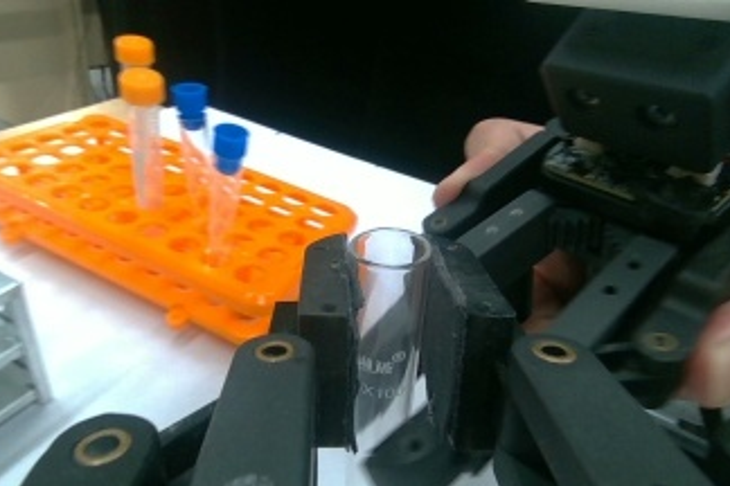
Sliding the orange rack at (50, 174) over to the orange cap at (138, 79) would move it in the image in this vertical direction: up.
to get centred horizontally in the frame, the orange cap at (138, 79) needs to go right.
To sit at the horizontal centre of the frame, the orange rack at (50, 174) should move right.
